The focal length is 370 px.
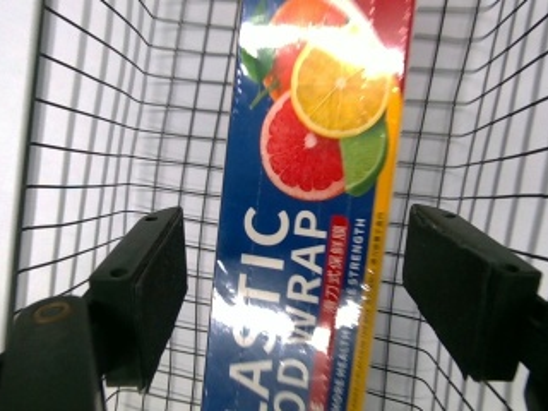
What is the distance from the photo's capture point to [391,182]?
0.109 m

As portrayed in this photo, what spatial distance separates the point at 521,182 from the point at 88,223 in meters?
0.205

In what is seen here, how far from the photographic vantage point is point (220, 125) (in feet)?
0.582

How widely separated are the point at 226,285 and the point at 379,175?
0.187 feet

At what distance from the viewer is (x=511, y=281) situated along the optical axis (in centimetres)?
6.4

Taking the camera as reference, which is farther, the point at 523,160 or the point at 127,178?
the point at 127,178

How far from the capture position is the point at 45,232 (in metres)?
0.197

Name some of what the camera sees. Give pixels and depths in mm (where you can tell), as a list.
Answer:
- long blue plastic-wrap box (305, 172): 111 mm
- black wire basket (117, 129)

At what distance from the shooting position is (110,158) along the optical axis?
189 millimetres

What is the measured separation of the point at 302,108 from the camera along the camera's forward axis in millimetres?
110

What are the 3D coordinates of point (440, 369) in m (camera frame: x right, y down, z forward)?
(0.074, 0.072, 0.166)

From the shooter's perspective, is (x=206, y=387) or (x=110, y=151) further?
(x=110, y=151)

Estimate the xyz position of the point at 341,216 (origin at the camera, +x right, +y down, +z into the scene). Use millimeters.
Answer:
(20, 3, 110)

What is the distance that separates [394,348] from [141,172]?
0.147 metres

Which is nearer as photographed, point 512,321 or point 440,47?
point 512,321

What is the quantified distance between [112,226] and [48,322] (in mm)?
139

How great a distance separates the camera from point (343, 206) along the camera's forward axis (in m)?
0.110

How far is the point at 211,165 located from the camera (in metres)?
0.179
